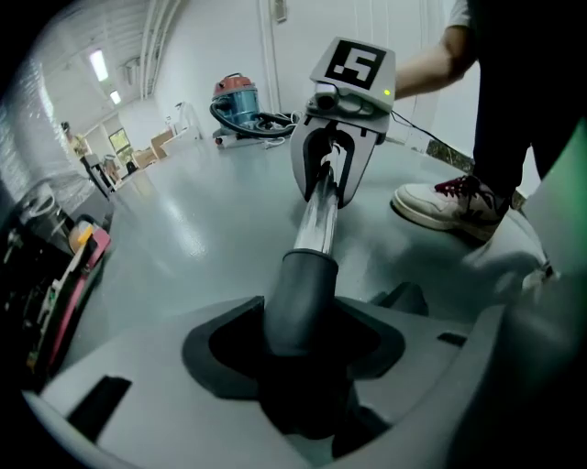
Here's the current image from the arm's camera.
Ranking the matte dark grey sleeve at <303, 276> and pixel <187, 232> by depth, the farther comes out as pixel <187, 232>.
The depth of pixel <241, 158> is 53.2 cm.
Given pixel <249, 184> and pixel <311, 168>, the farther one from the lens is pixel <249, 184>.
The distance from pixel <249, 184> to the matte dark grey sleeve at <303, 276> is 33.5 cm.
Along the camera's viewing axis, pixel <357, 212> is 24.7 cm out.
